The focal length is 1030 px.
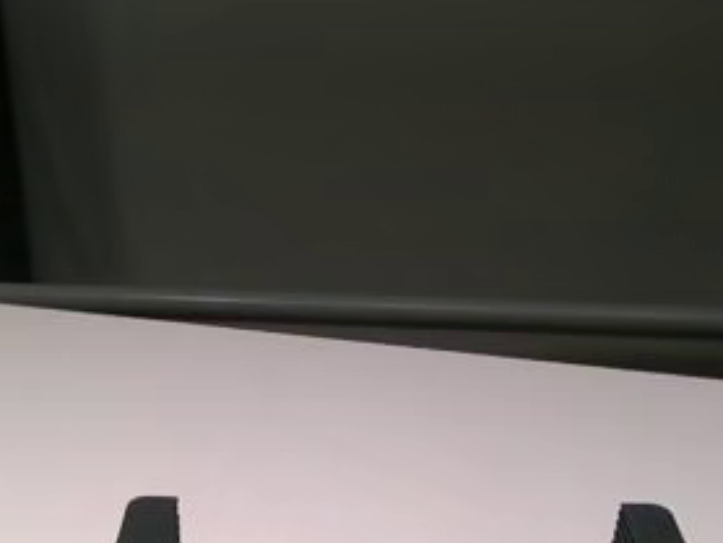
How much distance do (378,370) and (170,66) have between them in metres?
0.541

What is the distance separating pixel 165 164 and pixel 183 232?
0.067 meters

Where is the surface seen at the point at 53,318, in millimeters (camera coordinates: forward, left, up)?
(490, 149, -23)

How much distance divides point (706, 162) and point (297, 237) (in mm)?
364

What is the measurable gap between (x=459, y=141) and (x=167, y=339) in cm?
49.6

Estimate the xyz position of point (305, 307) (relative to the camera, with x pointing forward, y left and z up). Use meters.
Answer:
(0.800, 0.044, -0.030)

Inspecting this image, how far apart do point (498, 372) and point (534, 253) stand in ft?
1.698

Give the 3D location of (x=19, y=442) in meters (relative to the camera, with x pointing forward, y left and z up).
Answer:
(0.391, 0.134, -0.067)

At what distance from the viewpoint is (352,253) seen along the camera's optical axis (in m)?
0.969

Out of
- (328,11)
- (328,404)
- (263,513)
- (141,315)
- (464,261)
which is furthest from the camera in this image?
(464,261)

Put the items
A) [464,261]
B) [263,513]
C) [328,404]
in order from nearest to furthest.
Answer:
[263,513] < [328,404] < [464,261]

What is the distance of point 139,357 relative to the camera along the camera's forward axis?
0.456m

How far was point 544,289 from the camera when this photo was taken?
0.966 m

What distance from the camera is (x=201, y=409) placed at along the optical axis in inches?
16.40

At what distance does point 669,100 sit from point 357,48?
26.3 centimetres

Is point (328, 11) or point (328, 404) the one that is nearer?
point (328, 404)

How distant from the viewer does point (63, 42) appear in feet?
3.009

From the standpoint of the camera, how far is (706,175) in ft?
2.974

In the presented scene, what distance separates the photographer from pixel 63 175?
0.969 metres

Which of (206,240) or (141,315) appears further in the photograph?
(206,240)

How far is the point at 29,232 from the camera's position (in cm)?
101.8

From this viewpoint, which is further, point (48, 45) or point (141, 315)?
point (48, 45)

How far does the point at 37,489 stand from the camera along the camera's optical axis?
1.190 feet
